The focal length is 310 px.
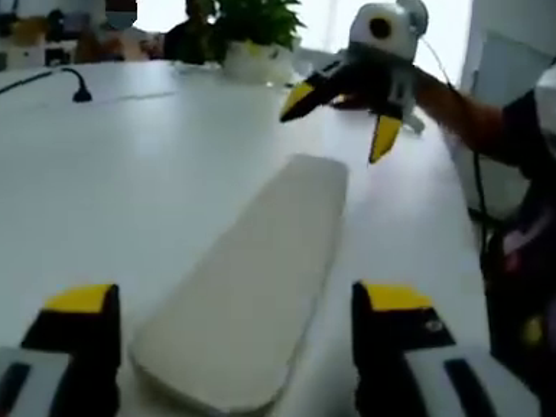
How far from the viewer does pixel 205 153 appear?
319mm

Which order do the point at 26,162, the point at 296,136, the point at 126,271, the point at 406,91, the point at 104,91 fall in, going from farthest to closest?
1. the point at 104,91
2. the point at 296,136
3. the point at 406,91
4. the point at 26,162
5. the point at 126,271

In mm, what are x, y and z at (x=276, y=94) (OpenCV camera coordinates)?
(0, -310, 787)

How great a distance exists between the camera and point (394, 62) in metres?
0.278

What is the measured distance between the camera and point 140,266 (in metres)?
0.156

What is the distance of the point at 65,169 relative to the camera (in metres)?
0.221

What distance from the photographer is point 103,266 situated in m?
0.147

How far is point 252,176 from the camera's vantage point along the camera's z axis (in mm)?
291

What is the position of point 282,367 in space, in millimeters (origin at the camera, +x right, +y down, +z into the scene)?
(3, 59, 101)

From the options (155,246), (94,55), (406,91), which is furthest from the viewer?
(94,55)

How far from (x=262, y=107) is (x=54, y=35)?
2786 millimetres

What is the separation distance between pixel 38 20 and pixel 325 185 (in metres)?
2.938

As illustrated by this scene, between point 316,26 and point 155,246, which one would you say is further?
point 316,26

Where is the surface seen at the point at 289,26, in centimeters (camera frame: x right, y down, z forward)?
(5.4, -60.6, 88.8)

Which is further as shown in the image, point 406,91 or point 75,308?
point 406,91

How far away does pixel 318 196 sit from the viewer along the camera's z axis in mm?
222

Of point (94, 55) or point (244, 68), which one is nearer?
point (244, 68)

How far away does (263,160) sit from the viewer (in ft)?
1.089

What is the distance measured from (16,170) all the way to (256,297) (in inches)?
9.39

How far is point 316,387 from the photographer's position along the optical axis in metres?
0.115

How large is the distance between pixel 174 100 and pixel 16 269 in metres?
0.470

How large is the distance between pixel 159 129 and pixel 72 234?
23.7 centimetres

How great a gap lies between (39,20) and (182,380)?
9.866 feet
